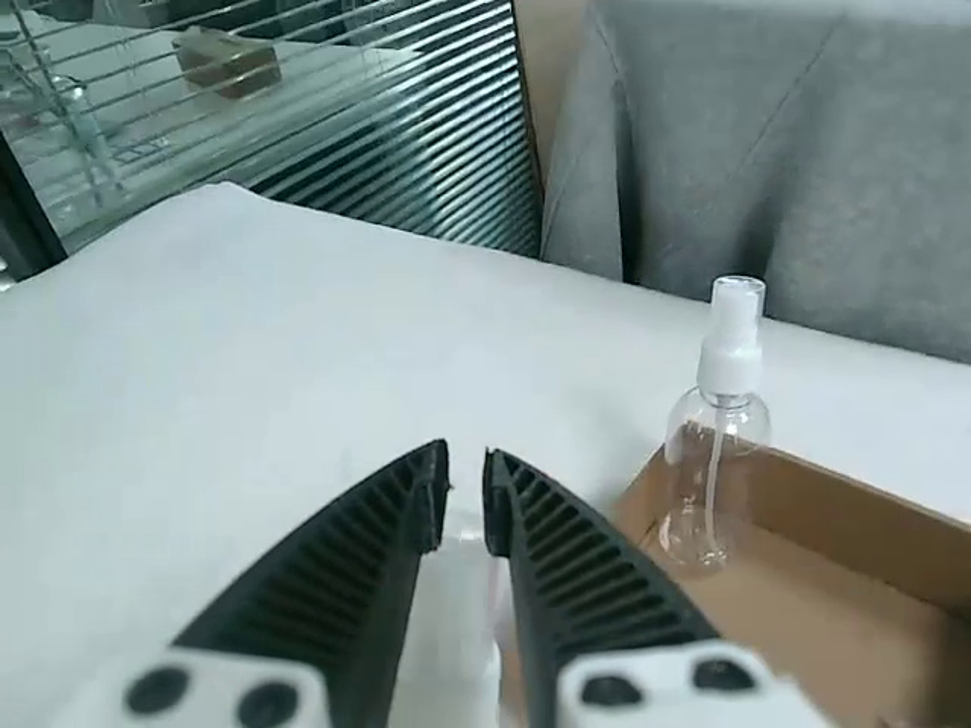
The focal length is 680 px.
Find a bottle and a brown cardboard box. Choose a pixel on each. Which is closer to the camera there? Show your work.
Bottle: pixel (719, 425), depth ≈ 26.3 cm
Brown cardboard box: pixel (844, 584), depth ≈ 30.6 cm
Compare the depths: 26.3 < 30.6
Answer: bottle
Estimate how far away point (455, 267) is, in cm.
53.8
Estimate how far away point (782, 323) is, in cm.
44.9
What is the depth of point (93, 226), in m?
0.654
